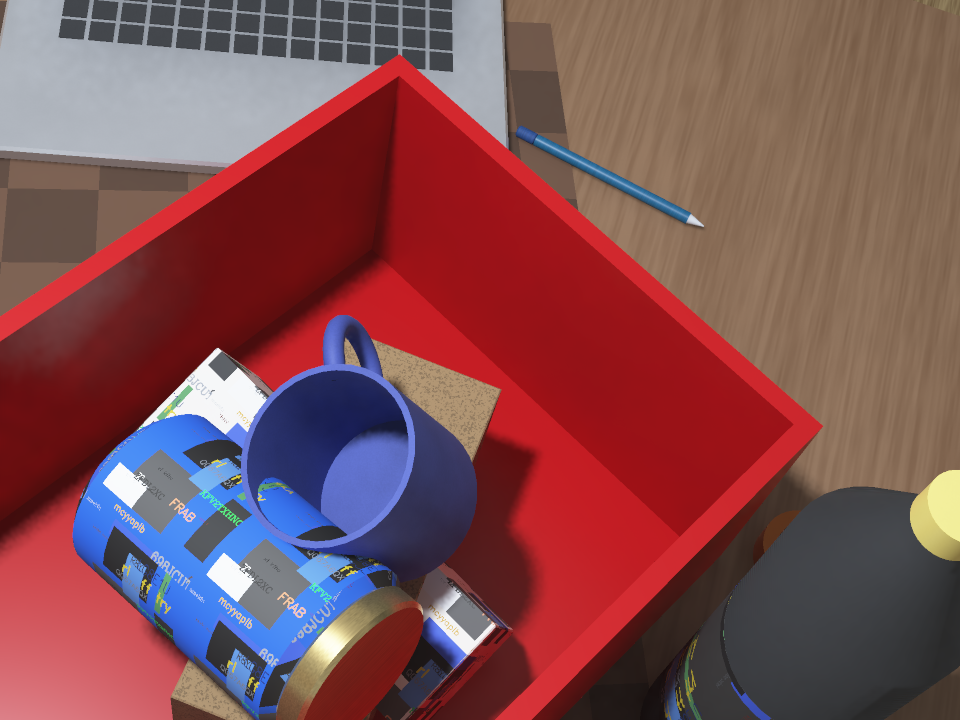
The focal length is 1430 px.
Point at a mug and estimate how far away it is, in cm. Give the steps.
Position in the image: (363, 460)
Endpoints: (280, 387), (433, 569)
Size in the image = √((433 - 280)² + (569 - 387)²) = 238 px
True size ≈ 11.4 cm
Depth = focal length · true size / size in the image = 1430 · 11.4 / 238 = 68.5 cm
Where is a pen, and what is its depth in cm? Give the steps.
Position in the image: (607, 176)
Endpoints: (517, 130), (703, 226)
Size in the image = √((703 - 517)² + (226 - 130)²) = 209 px
True size ≈ 14.2 cm
Depth = focal length · true size / size in the image = 1430 · 14.2 / 209 = 97.2 cm
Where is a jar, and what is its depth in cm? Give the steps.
Position in the image: (243, 577)
Endpoints: (102, 463), (384, 695)
Size in the image = √((384 - 102)² + (695 - 463)²) = 365 px
True size ≈ 16.6 cm
Depth = focal length · true size / size in the image = 1430 · 16.6 / 365 = 65.0 cm
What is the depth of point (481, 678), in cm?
78.4
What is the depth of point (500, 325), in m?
0.851
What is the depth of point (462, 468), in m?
0.672
